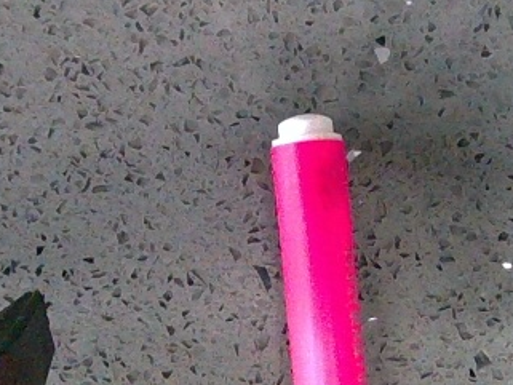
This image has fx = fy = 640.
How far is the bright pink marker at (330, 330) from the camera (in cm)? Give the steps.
Actual span: about 1.5 cm
Opposite edges: (288, 334), (361, 328)
Apparent span = sqrt((361 - 288)^2 + (334 - 328)^2) = 73 px
Distance from the camera = focal length * actual span / apparent span = 640 * 1.5 / 73 = 13.2 cm
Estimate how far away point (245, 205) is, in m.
0.14
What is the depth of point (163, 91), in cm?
14.6
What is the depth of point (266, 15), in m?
0.14
